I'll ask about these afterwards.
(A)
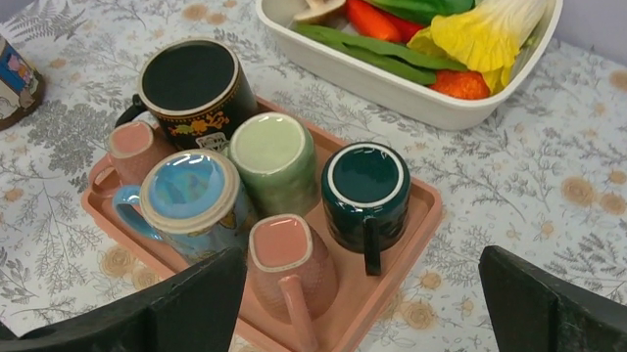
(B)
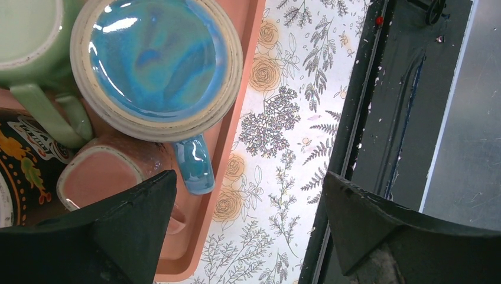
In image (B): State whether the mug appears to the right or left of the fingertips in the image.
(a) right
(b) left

(b)

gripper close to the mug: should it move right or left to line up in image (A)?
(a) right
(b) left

(b)

